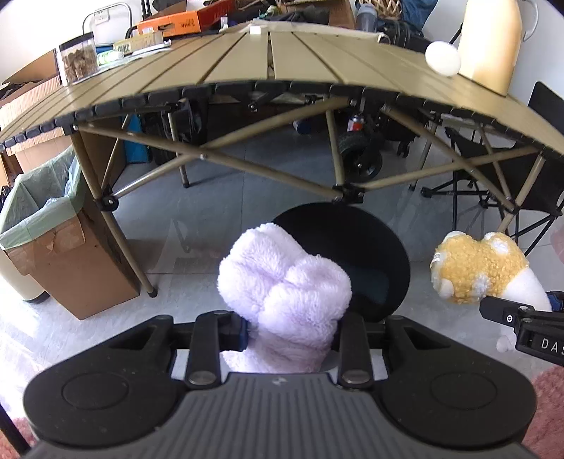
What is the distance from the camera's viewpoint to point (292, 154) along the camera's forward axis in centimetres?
102.2

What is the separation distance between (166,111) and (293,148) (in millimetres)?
562

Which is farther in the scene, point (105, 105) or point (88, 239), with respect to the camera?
point (88, 239)

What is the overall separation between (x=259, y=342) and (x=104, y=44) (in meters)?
1.445

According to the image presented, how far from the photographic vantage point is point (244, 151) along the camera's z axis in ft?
3.381

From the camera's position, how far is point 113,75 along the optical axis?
11.01 inches

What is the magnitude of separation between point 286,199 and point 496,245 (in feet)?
2.323

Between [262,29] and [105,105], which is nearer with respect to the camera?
[105,105]

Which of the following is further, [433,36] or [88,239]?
[433,36]

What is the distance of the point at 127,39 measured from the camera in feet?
1.392

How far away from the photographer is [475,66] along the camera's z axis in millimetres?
342

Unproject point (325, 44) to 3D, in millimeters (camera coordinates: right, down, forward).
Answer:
(82, -347, 382)

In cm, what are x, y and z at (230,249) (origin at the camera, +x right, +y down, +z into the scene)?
(-13.7, 3.6, 70.9)

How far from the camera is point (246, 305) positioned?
100 millimetres

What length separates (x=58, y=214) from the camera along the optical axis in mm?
333

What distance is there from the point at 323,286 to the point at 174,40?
765 mm

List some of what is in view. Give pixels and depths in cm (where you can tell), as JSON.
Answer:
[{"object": "fluffy lilac plush toy", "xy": [286, 293], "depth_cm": 9.6}, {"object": "olive slatted folding table", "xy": [247, 60], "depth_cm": 24.8}, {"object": "yellow jug", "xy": [490, 42]}, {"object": "white ball", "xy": [442, 58], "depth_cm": 29.6}, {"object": "yellow toy", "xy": [479, 268], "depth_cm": 15.6}, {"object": "round black bin", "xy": [367, 258], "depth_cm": 45.6}]

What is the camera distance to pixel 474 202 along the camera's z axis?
889 millimetres
